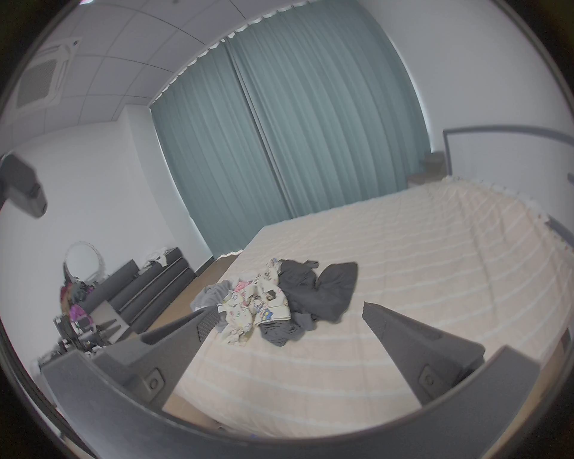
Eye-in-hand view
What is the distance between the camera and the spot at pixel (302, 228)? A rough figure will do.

122cm

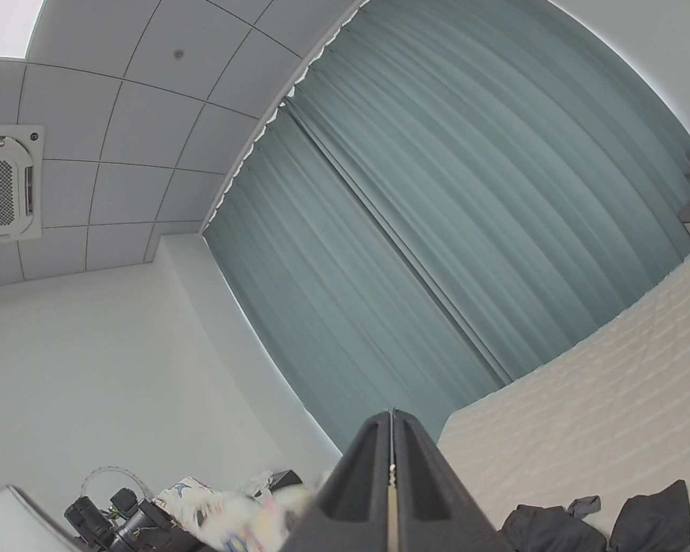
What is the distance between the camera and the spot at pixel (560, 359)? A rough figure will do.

94cm

